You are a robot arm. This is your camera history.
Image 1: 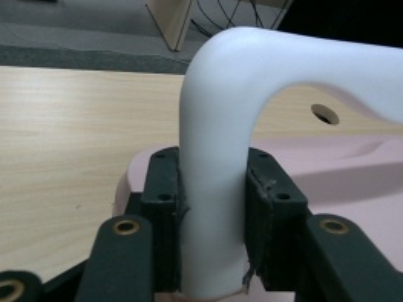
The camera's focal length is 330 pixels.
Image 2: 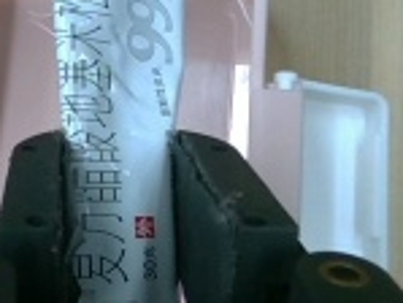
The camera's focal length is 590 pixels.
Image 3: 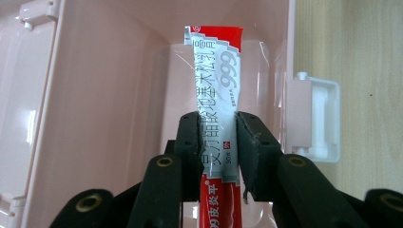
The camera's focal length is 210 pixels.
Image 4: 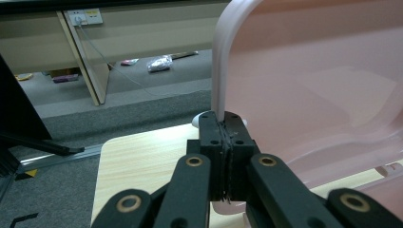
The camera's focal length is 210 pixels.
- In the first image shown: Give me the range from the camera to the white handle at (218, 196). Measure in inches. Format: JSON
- {"answer_in": 3.7}
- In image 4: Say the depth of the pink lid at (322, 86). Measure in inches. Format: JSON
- {"answer_in": 6.9}
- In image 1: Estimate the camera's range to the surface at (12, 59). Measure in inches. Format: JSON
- {"answer_in": 49.8}
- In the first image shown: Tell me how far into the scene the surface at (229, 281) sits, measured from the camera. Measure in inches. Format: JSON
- {"answer_in": 4.1}
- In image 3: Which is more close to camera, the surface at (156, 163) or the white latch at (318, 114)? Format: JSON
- {"answer": "surface at (156, 163)"}
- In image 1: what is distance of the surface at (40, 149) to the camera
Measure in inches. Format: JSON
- {"answer_in": 12.1}
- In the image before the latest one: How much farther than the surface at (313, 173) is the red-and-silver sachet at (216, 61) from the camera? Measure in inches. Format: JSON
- {"answer_in": 1.3}
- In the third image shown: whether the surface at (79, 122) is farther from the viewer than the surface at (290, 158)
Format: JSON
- {"answer": true}
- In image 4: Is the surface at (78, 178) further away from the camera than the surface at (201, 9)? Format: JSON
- {"answer": false}
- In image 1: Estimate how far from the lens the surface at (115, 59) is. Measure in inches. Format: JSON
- {"answer_in": 58.8}
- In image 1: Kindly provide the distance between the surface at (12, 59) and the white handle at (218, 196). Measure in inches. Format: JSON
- {"answer_in": 56.8}
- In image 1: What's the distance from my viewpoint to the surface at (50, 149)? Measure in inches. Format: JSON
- {"answer_in": 12.2}
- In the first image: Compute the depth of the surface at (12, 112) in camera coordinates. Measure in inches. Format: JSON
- {"answer_in": 12.8}
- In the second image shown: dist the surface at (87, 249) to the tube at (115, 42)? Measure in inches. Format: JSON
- {"answer_in": 1.3}
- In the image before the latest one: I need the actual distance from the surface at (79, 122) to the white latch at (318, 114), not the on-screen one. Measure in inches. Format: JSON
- {"answer_in": 6.8}
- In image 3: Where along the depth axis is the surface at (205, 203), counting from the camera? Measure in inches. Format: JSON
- {"answer_in": 3.5}
